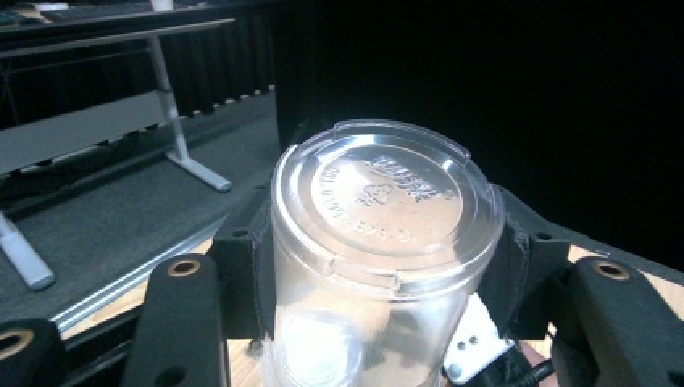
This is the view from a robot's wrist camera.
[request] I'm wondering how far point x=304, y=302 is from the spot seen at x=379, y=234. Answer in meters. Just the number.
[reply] 0.024
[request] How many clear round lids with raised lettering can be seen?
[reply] One
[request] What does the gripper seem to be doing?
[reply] Holding a clear plastic container
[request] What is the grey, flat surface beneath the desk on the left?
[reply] A carpeted floor
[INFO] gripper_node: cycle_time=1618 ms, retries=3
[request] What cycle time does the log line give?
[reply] 1618 ms
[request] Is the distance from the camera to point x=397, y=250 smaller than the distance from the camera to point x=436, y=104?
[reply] yes
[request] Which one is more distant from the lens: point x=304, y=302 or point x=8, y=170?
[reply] point x=8, y=170
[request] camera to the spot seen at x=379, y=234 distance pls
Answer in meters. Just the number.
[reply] 0.076
